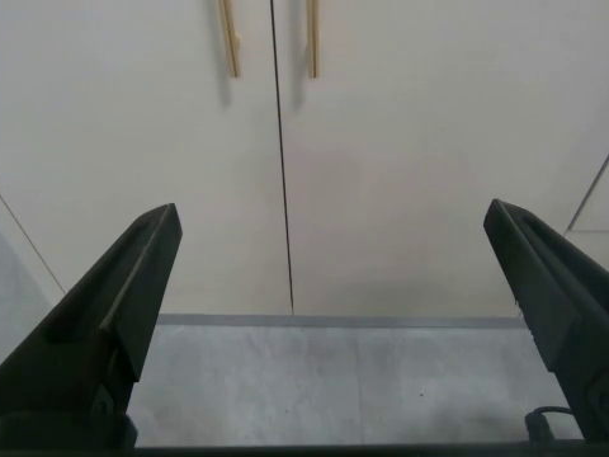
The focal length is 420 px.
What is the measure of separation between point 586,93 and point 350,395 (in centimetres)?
59.6

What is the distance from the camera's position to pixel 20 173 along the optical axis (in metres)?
0.551

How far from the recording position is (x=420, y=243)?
0.613 m

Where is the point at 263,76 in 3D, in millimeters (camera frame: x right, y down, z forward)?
(-45, -163, 445)

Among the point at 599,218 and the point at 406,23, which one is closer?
the point at 406,23

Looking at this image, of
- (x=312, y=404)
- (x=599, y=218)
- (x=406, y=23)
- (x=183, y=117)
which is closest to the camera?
(x=406, y=23)

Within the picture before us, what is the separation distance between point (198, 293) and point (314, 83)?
42.7cm

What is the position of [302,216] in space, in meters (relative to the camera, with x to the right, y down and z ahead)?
(-0.003, -0.017, 0.582)

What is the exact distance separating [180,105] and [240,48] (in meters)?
0.099

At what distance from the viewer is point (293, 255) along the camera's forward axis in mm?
639

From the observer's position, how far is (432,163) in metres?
0.515

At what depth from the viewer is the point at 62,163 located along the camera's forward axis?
53.5 cm

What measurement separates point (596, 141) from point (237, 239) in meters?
0.481

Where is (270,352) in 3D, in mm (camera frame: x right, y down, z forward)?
(-68, 249, 828)

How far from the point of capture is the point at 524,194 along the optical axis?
1.783 ft

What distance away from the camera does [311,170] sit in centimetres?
52.8

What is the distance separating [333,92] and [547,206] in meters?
0.337

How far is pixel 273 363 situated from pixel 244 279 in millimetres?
223

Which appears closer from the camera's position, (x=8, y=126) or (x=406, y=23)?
(x=406, y=23)

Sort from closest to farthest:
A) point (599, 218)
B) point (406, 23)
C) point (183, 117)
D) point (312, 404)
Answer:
1. point (406, 23)
2. point (183, 117)
3. point (599, 218)
4. point (312, 404)

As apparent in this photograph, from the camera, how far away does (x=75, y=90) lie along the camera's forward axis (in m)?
0.466

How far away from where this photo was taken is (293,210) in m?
0.575

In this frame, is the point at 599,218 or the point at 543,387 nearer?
the point at 599,218
